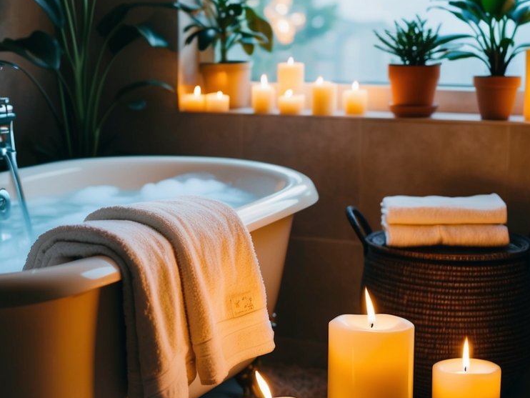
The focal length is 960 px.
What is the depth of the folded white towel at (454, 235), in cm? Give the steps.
Edges: (385, 235), (509, 235)
Real span: about 32.2 cm
Span in pixels = 509 - 385 = 124 px
Distance from the camera = focal length * real span / span in pixels = 960 * 32.2 / 124 = 249.3 cm
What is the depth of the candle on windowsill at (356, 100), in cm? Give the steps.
Edges: (355, 80), (355, 116)
Real span: about 11.5 cm
Span in pixels = 116 - 80 = 36 px
Distance from the camera = focal length * real span / span in pixels = 960 * 11.5 / 36 = 306.7 cm
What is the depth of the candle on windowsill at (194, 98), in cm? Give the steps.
Edges: (197, 85), (197, 112)
Real span: about 9.1 cm
Span in pixels = 112 - 85 = 27 px
Distance from the camera = focal length * real span / span in pixels = 960 * 9.1 / 27 = 323.6 cm
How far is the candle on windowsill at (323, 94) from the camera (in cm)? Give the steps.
Edges: (320, 77), (320, 116)
Real span: about 12.7 cm
Span in pixels = 116 - 77 = 39 px
Distance from the camera = focal length * real span / span in pixels = 960 * 12.7 / 39 = 312.6 cm
